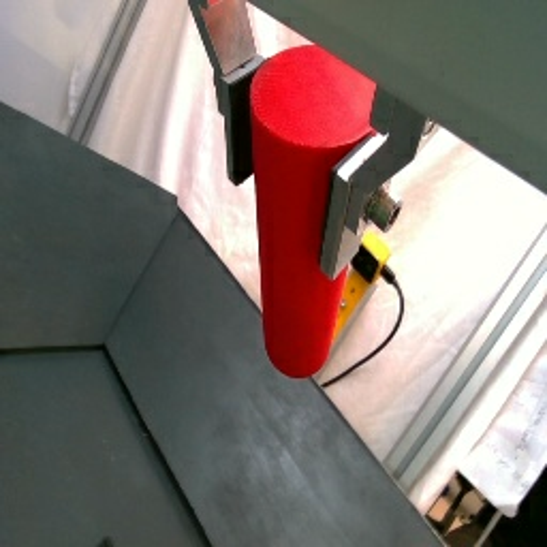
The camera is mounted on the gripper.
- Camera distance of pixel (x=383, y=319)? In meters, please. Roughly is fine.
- 0.54 m
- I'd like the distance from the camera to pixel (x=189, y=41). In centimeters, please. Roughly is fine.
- 80 cm
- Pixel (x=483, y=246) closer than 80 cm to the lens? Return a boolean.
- true
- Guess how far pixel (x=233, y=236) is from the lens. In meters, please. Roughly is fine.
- 0.68 m
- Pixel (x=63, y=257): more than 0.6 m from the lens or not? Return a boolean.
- false
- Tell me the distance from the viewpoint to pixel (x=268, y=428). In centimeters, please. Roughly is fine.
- 44 cm
